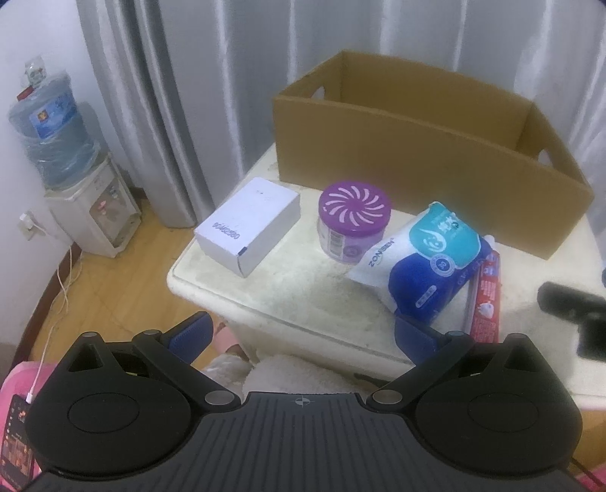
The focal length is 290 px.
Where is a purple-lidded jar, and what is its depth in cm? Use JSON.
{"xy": [354, 210], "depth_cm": 25.2}
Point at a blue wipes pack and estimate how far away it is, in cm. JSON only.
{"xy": [417, 268], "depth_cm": 20.4}
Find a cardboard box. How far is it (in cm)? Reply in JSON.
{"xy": [421, 132], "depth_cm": 23.0}
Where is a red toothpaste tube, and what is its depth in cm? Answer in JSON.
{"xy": [480, 325], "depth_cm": 21.4}
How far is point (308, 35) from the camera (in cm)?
48.9
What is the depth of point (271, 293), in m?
0.260
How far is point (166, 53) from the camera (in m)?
0.503
